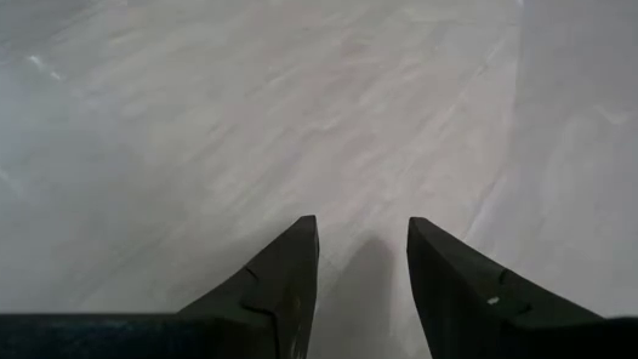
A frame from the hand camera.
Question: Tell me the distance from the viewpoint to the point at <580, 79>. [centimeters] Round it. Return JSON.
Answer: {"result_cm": 20}

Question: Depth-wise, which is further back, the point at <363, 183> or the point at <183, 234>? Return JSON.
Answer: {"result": "point at <363, 183>"}

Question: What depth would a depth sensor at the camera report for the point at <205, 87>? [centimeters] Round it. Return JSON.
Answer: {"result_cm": 14}

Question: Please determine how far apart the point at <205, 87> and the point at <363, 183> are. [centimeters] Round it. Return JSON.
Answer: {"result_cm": 7}

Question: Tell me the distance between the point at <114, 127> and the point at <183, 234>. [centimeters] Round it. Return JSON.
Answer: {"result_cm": 4}

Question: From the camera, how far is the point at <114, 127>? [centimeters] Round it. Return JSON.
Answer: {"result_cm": 13}

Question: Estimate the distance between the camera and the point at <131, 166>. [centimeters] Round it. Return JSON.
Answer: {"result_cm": 13}

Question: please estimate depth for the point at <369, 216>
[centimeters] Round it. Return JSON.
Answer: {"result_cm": 14}

